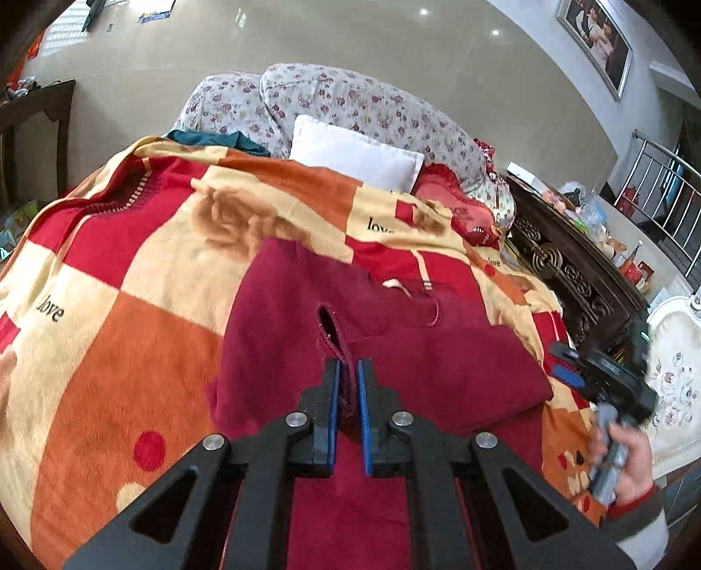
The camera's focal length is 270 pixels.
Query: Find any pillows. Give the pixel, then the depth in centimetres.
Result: <350, 154>, 69.0 centimetres
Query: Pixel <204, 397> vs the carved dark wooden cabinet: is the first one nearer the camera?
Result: yes
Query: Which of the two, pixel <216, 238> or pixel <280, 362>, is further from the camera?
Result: pixel <216, 238>
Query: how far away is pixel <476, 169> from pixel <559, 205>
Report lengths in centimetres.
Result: 56.8 centimetres
